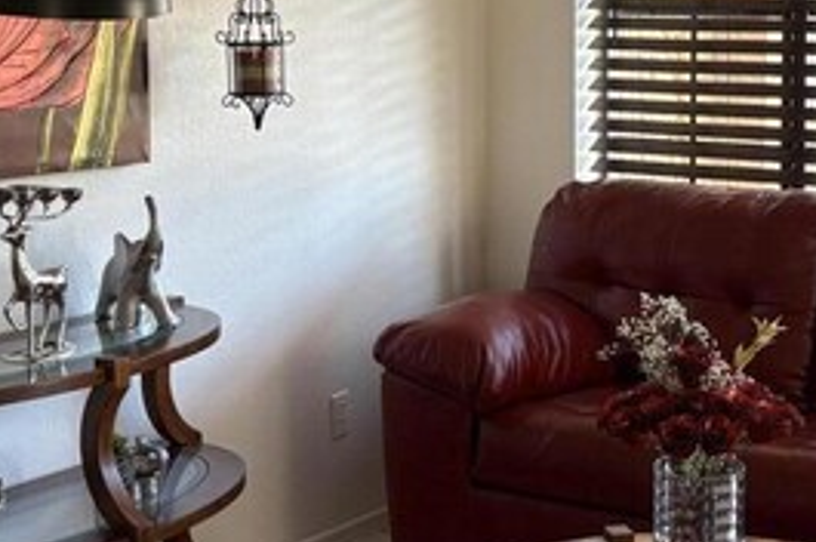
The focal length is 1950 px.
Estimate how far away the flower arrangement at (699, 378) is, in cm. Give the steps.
Edges: (604, 410), (796, 410)
Real size ≈ 32.7 cm
Size in the image = 796 - 604 = 192 px
Depth = focal length * real size / size in the image = 1950 * 32.7 / 192 = 332.1 cm
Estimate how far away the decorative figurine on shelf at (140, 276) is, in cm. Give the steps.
Edges: (145, 195), (169, 330)
Real size ≈ 29.2 cm
Size in the image = sqrt((169 - 145)^2 + (330 - 195)^2) = 137 px
Depth = focal length * real size / size in the image = 1950 * 29.2 / 137 = 415.6 cm
